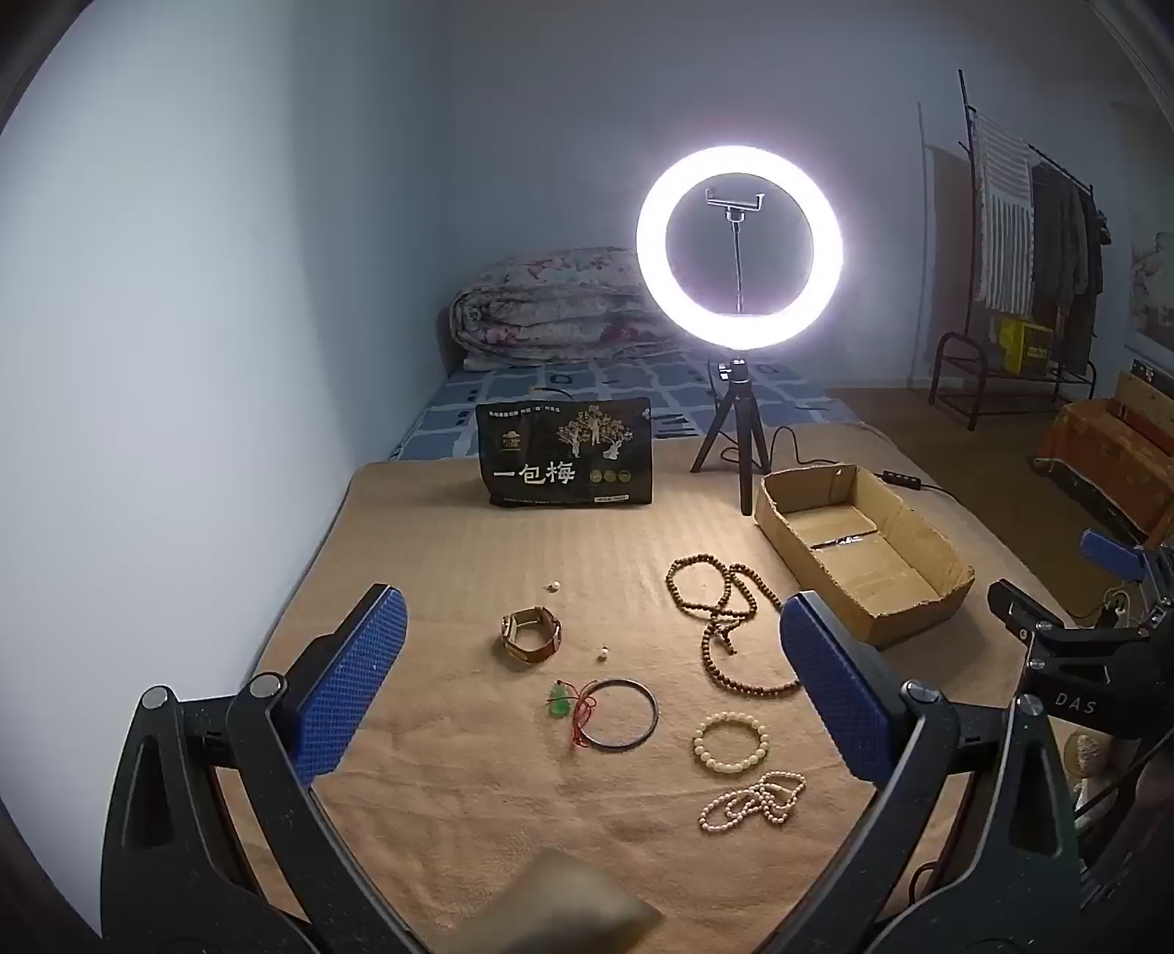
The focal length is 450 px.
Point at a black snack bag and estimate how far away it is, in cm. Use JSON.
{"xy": [544, 452], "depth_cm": 60.6}
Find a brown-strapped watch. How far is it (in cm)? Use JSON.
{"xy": [540, 617], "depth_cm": 43.4}
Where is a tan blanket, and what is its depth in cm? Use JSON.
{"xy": [458, 776], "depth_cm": 28.4}
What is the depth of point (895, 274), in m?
1.661
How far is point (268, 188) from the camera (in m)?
0.406
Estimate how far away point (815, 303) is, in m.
0.496
